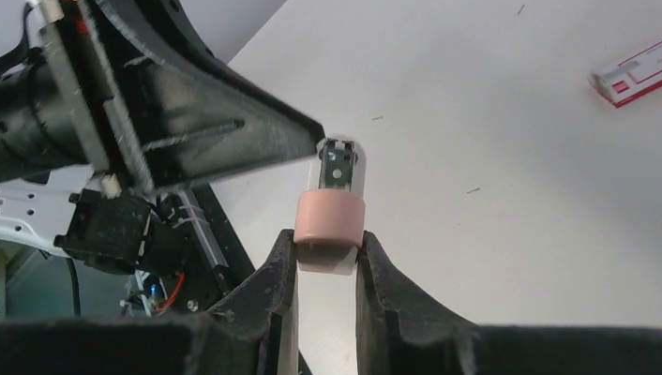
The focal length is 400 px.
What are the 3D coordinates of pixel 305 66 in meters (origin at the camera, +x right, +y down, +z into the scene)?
(-0.036, -0.169, 0.563)

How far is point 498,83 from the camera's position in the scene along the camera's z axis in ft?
1.320

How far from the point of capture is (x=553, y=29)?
0.394 metres

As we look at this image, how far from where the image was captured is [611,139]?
330 mm

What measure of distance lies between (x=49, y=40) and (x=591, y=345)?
0.217 meters

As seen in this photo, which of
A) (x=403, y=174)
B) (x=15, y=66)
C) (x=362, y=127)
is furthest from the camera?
(x=362, y=127)

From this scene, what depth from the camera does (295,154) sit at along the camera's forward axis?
0.194 meters

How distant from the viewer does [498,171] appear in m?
0.369

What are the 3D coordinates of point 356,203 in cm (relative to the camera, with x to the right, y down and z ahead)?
(0.8, 0.5, 12.5)

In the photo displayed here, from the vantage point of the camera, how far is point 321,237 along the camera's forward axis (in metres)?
0.118

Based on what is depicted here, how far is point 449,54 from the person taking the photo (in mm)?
446

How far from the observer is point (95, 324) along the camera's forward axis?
0.034 m

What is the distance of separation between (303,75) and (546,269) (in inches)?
15.24

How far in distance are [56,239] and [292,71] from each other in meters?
0.351

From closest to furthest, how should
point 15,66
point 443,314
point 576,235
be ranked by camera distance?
point 443,314, point 15,66, point 576,235

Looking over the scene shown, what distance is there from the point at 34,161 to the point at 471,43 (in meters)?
0.408

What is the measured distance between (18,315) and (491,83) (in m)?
0.824

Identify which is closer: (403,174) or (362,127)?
(403,174)

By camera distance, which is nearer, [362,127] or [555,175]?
[555,175]

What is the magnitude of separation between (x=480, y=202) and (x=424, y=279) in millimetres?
88

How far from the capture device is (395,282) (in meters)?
0.095

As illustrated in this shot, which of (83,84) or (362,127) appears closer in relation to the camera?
(83,84)

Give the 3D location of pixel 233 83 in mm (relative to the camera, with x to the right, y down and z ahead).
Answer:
(-48, -51, 200)
